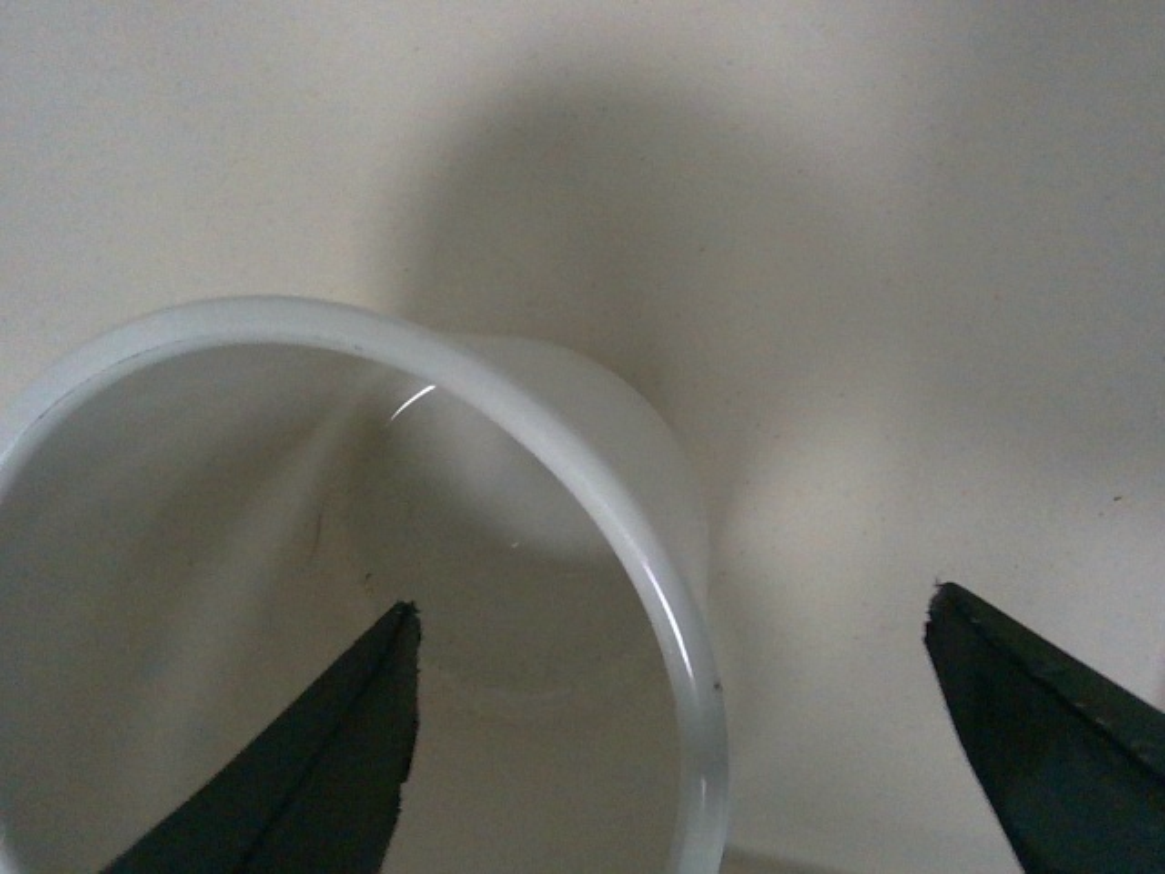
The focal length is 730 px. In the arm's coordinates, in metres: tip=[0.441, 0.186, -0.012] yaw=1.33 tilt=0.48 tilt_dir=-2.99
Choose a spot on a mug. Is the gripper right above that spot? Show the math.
Mug: at (601, 456)
Spot straight below the gripper: (673, 525)
Gap right in the picture ≈ -0.002 m
Gap up in the picture ≈ 0.023 m
Picture right, in the arm's axes = (cos(yaw), sin(yaw)) = (cos(1.33), sin(1.33)) = (0.238, 0.971)
Picture up, in the arm's axes = (-sin(yaw), cos(yaw)) = (-0.971, 0.238)
Move = gap right · picture right + gap up · picture up = -0.002 · (0.238, 0.971) + 0.023 · (-0.971, 0.238) = (-0.023, 0.004) m
Target = tip + move = (0.441, 0.186) + (-0.023, 0.004) = (0.418, 0.190) m
Distance to move = √((-0.023)² + 0.004²) = 0.023 m
Lined up (within 0.02 m)? 0.023 ≥ 0.02, so no
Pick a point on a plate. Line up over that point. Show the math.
Plate: at (528, 528)
Spot straight below the gripper: (673, 525)
Gap right in the picture ≈ -0.031 m
Gap up in the picture ≈ -0.001 m
Picture right, in the arm's axes = (cos(yaw), sin(yaw)) = (cos(1.33), sin(1.33)) = (0.238, 0.971)
Picture up, in the arm's axes = (-sin(yaw), cos(yaw)) = (-0.971, 0.238)
Move = gap right · picture right + gap up · picture up = -0.031 · (0.238, 0.971) + (-0.001) · (-0.971, 0.238) = (-0.006, -0.030) m
Target = tip + move = (0.441, 0.186) + (-0.006, -0.030) = (0.435, 0.156) m
Distance to move = √((-0.006)² + (-0.030)²) = 0.031 m
Lined up to begin with (within 0.02 m)? 0.031 ≥ 0.02, so no
